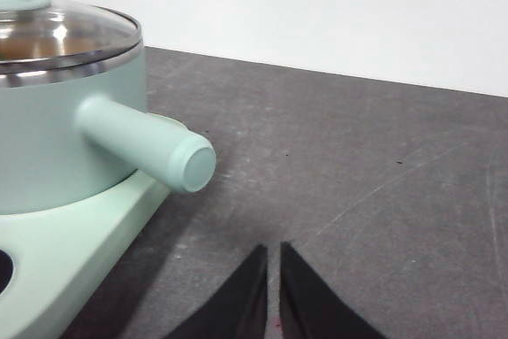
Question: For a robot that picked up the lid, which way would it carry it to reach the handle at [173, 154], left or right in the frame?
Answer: right

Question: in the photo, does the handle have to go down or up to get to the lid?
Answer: up

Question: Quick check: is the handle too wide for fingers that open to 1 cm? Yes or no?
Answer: yes

